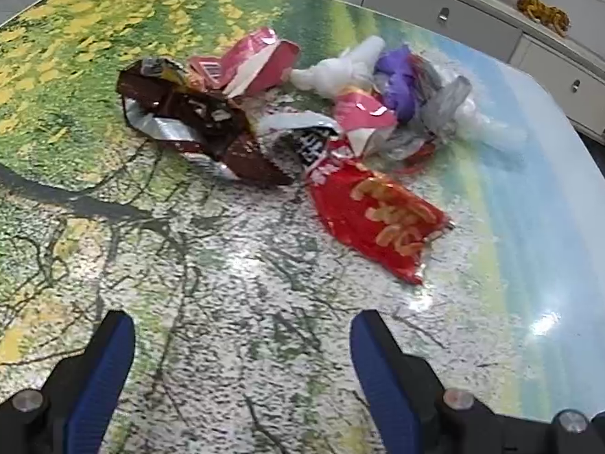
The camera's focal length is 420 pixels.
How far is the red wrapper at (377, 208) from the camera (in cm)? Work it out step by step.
Real span ≈ 3.6 cm
Opposite edges: (350, 246), (396, 183)
Span in the image = sqrt((396 - 350)^2 + (246 - 183)^2) = 78 px
Distance = focal length * real span / span in the image = 420 * 3.6 / 78 = 19.4 cm
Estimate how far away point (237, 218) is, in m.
0.191
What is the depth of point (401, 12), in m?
1.206
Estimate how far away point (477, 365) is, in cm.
15.5
